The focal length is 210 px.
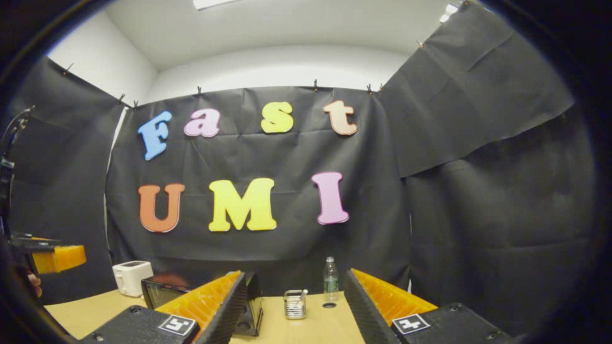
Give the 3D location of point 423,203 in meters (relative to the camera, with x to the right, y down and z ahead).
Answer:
(0.598, 0.159, 0.886)

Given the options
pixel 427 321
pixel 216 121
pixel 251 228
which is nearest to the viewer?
pixel 427 321

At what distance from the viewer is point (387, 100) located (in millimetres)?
1250

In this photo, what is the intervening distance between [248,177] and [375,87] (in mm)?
1286

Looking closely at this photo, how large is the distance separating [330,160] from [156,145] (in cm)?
114.0

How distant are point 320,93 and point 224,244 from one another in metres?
1.282

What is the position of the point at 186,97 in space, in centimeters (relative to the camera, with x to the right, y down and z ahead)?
(-88.4, -67.6, 124.7)

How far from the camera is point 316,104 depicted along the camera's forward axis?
133.4cm

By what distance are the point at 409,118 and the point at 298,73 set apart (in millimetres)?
1331

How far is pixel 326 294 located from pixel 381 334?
0.806 metres

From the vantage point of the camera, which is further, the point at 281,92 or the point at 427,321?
the point at 281,92

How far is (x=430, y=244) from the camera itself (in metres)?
0.781

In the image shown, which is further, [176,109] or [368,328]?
[176,109]

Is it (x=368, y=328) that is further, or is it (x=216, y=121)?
(x=216, y=121)

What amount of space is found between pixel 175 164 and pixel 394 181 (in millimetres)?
1309

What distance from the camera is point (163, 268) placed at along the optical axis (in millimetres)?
792

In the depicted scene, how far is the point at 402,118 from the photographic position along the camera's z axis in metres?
1.102

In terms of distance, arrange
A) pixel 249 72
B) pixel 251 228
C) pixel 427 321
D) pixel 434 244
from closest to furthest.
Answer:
pixel 427 321
pixel 434 244
pixel 251 228
pixel 249 72

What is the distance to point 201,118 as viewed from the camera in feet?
3.923

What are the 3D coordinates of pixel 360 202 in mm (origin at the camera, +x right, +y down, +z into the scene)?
(301, 184, 1068)

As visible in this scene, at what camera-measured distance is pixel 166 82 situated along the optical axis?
184.9cm

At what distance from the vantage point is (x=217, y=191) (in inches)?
40.39

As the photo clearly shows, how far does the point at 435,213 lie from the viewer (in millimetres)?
794
